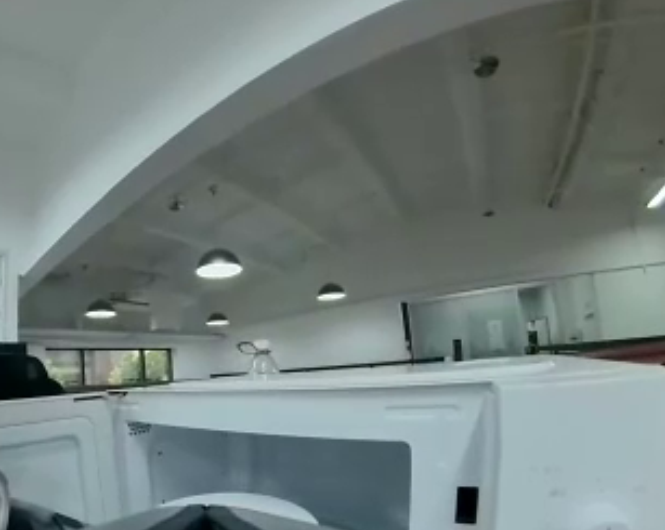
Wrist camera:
- Of pixel 434,178 and pixel 35,275, which lies nearer to the camera? Reply in plain English.
- The nearer to the camera, of pixel 434,178 and pixel 35,275, is pixel 35,275.
- How much distance separates the camera from pixel 306,159? Reply in plain English.
- From the lens, pixel 306,159 is about 3.95 meters away.
- Could you estimate how far pixel 345,524 is from the camera? Reply in plain English.
- The camera sees pixel 345,524 at a depth of 0.38 meters.
- Between pixel 317,448 and pixel 334,161, how much farther out is the latter? Reply in plain English.
- Subtracting the depth of pixel 317,448 from that of pixel 334,161 gives 3.63 meters.
- Can you tell how far pixel 505,247 is from the camera? Reply in plain English.
- The depth of pixel 505,247 is 5.27 meters.
- How far is pixel 345,524 away from pixel 35,275? Reply in plain English.
- As the crow flies, pixel 345,524 to pixel 35,275 is 3.47 meters.
